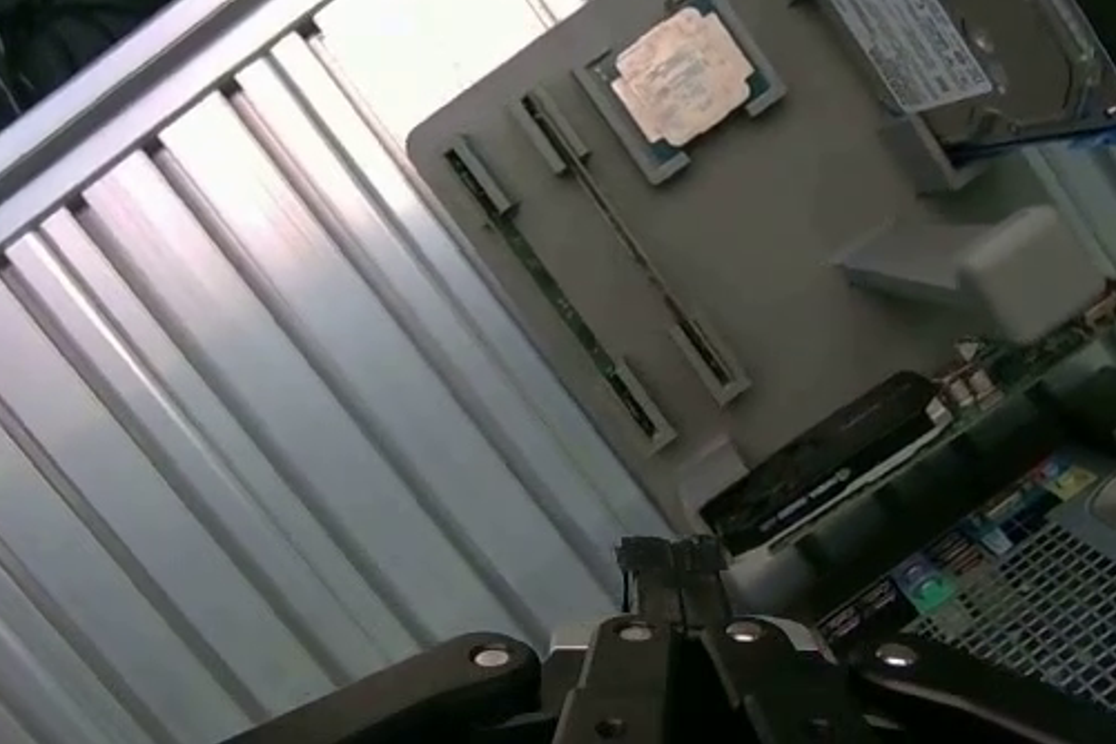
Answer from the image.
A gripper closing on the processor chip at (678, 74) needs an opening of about 5 centimeters.
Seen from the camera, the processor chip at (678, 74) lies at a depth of 34 centimeters.
